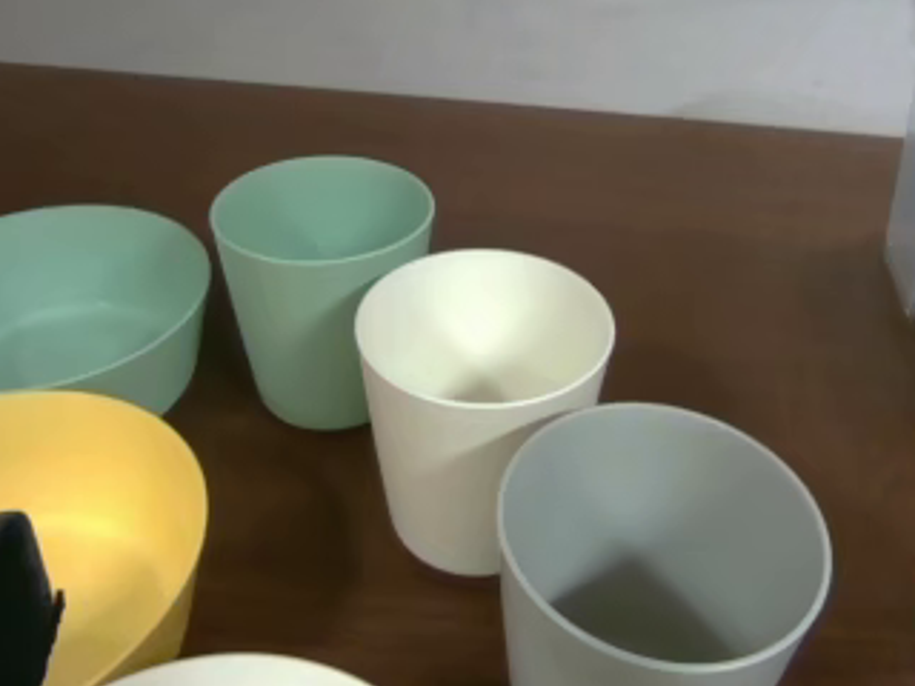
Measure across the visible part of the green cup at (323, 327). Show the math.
Real size ≈ 10.3 cm
Opposite edges: (323, 158), (323, 427)
Apparent size = 427 - 158 = 269 px
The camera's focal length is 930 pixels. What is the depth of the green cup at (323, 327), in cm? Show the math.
Distance from the camera = focal length * real size / apparent size = 930 * 10.3 / 269 = 35.6 cm
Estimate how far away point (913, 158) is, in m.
0.425
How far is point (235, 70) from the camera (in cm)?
63.9
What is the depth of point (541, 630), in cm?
19.6
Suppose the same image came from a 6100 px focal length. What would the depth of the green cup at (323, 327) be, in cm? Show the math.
Distance from the camera = focal length * real size / apparent size = 6100 * 10.3 / 269 = 233.6 cm
